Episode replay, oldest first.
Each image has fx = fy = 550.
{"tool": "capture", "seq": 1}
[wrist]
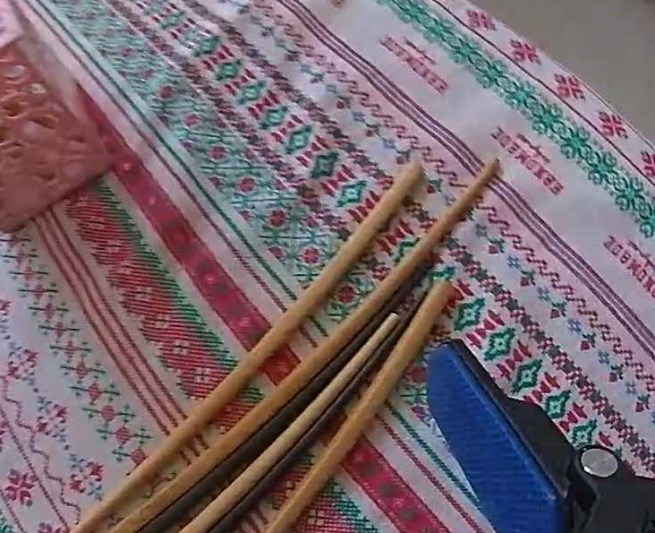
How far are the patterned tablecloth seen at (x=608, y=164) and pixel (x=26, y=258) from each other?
Measured point to point, the patterned tablecloth seen at (x=608, y=164) and pixel (x=26, y=258) are 271 millimetres apart.
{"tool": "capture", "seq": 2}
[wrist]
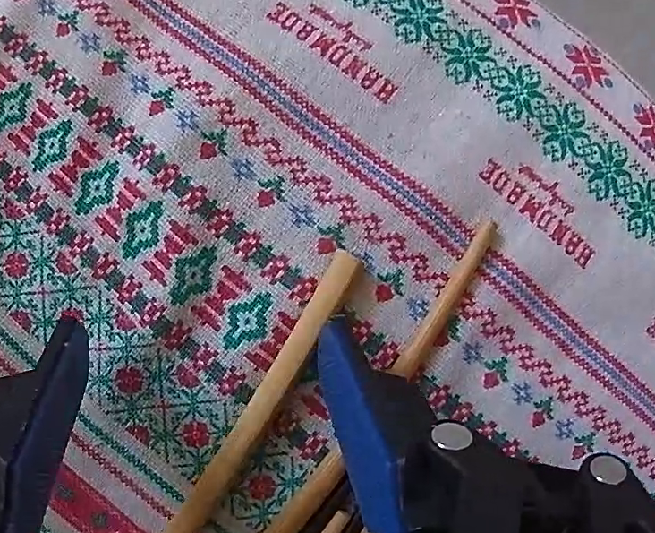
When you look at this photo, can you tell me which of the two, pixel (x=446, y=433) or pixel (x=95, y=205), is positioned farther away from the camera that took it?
Between pixel (x=446, y=433) and pixel (x=95, y=205), the more distant from the lens is pixel (x=95, y=205).
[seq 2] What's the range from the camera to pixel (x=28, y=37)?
Pixel (x=28, y=37) sits 128 millimetres from the camera.
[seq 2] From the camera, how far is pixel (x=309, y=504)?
Looking through the camera, pixel (x=309, y=504) is about 128 millimetres away.
